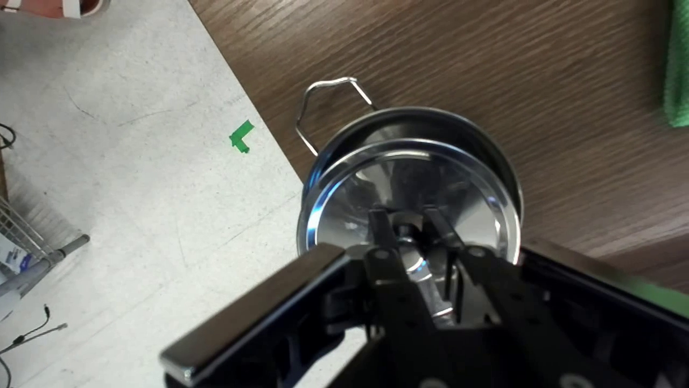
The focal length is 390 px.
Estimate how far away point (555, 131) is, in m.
0.185
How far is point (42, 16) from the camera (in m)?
0.861
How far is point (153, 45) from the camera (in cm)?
90.6
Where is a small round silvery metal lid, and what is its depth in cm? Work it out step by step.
Pixel: (402, 174)
Edges: (308, 193), (512, 202)
Apparent size = sqrt((512 - 308)^2 + (202 - 193)^2) = 204 px
Actual size ≈ 8.9 cm
Depth = focal length * actual size / apparent size = 390 * 8.9 / 204 = 17.0 cm
